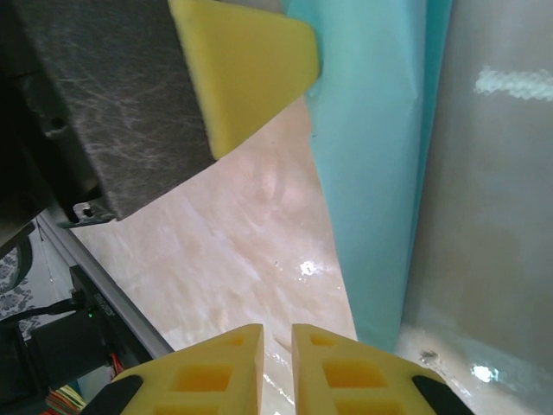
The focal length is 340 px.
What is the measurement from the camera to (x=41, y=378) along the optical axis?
0.294m

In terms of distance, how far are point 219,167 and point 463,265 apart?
4.06 inches

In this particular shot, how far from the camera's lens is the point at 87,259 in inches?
14.78

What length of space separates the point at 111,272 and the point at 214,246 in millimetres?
202

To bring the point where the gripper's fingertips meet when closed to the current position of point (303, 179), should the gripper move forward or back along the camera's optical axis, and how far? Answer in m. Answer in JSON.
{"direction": "forward", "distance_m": 0.023}

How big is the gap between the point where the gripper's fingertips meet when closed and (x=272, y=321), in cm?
5.8

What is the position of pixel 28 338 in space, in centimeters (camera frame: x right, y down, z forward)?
(-22.7, 11.6, 30.8)

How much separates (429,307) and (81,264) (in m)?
0.395

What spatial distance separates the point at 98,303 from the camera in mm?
335

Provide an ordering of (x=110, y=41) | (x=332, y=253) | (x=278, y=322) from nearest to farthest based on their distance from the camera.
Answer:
(x=110, y=41) → (x=332, y=253) → (x=278, y=322)

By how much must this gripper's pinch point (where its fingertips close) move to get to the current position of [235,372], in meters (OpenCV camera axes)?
(-0.009, -0.004, -0.028)

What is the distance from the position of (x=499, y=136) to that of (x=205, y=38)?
0.065 m

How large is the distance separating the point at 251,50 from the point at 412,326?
87 mm

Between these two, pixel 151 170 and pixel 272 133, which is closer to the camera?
pixel 151 170

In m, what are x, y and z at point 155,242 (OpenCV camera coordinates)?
(-0.080, 0.021, 0.224)

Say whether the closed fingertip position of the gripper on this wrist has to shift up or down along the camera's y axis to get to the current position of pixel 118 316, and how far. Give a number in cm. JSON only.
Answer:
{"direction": "down", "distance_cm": 6.5}

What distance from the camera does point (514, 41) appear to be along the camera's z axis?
0.220 feet

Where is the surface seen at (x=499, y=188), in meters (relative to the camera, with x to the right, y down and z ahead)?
(0.050, -0.005, 0.075)

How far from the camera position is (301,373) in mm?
65

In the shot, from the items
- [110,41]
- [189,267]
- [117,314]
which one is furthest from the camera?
[117,314]

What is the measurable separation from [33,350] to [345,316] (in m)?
0.308

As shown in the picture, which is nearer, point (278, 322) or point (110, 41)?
point (110, 41)

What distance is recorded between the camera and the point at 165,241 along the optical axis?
0.211 m

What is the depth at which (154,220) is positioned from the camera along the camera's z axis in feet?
0.708

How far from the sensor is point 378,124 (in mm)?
89

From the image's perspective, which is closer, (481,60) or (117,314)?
(481,60)

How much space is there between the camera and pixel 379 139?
0.090 meters
